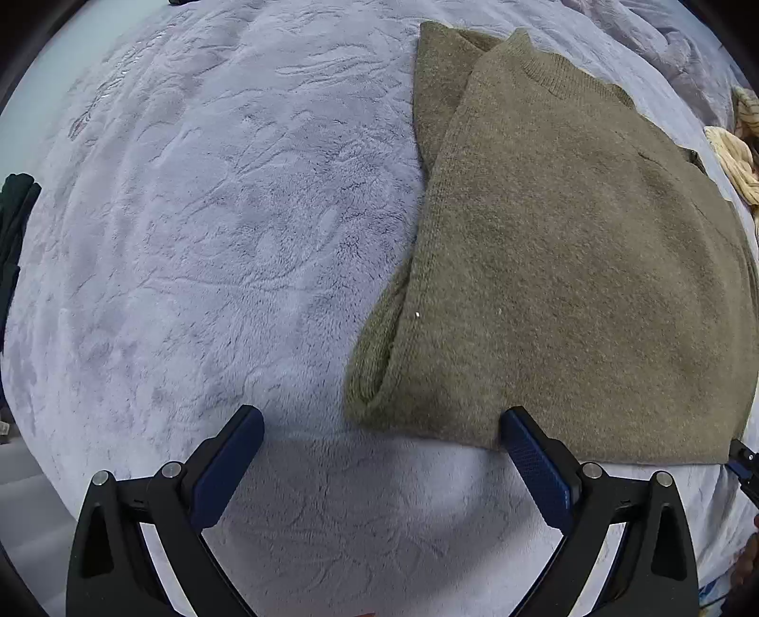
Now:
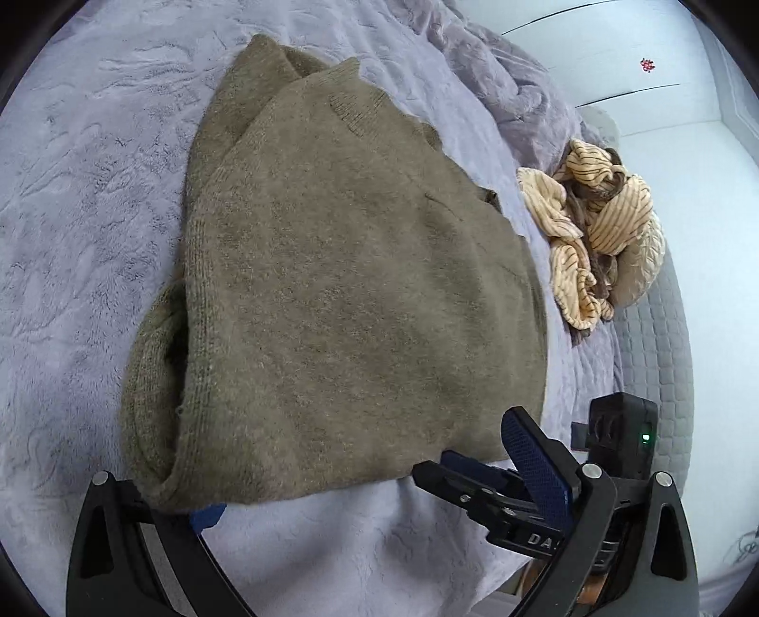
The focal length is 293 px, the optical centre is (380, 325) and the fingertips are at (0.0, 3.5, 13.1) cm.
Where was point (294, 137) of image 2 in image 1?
[509, 101]
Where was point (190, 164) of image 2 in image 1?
[419, 134]
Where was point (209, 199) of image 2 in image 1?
[444, 160]
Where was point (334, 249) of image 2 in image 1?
[576, 204]
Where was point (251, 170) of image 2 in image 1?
[478, 131]
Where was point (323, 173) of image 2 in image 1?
[547, 133]
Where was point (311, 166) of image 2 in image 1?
[534, 126]
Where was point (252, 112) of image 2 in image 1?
[458, 86]
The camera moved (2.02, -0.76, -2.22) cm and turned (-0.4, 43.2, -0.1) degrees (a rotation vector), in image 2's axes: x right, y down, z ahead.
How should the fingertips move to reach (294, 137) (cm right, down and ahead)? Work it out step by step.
In image 1: (509, 101)
Lens distortion: too large to triangulate
Depth ≈ 15.1 cm
Right of the camera ≈ -5.5 cm
Down from the camera ≈ -11.8 cm
From the fingertips = (right, down, depth) - fingertips = (-5.5, -11.8, 15.1) - (0.0, 3.5, 13.1) = (-5.5, -15.3, 2.0) cm
Would the fingertips close on that exact spot? no
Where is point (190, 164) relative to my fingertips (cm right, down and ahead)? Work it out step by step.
In image 1: (419, 134)
Lens distortion: too large to triangulate
Depth ≈ 12.0 cm
Right of the camera ≈ -10.7 cm
Down from the camera ≈ -9.0 cm
From the fingertips = (right, down, depth) - fingertips = (-10.7, -9.0, 12.0) - (0.0, 3.5, 13.1) = (-10.7, -12.5, -1.1) cm
Would the fingertips close on that exact spot? no
